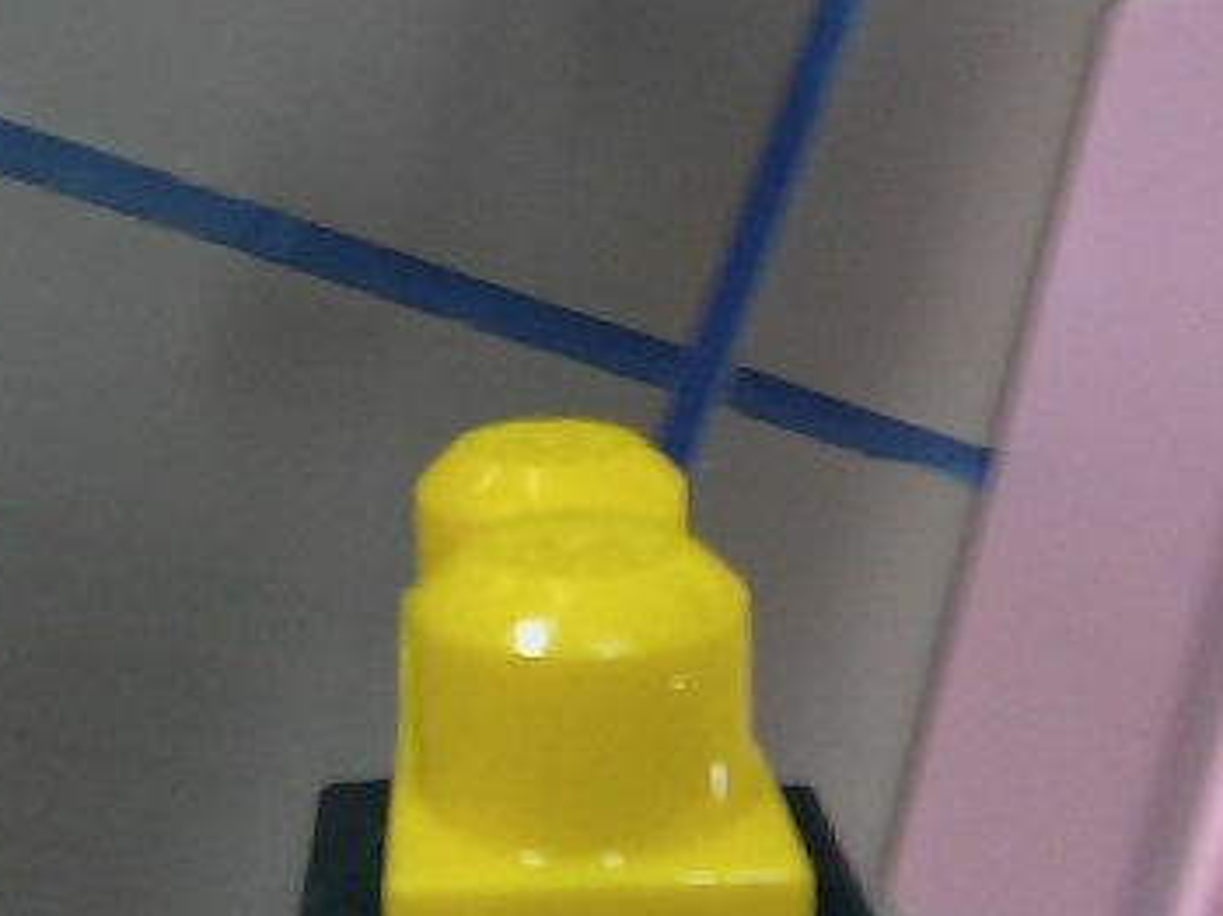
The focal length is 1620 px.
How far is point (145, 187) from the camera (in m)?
0.320
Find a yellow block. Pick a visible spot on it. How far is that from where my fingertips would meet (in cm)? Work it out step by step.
Where the fingertips would meet: at (585, 864), depth ~ 16.0 cm
Yellow block: at (602, 886), depth ~ 12.4 cm
Forward = object depth - fingertip depth = 12.4 - 16.0 = -3.6 cm
Right of the fingertips ~ -0.1 cm
Down from the fingertips ~ -1.1 cm
Distance = sqrt(forward**2 + right**2 + down**2) = sqrt((-3.6)**2 + (-0.1)**2 + (-1.1)**2) = 3.8 cm
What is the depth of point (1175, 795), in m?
0.309
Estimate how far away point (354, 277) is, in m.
0.331
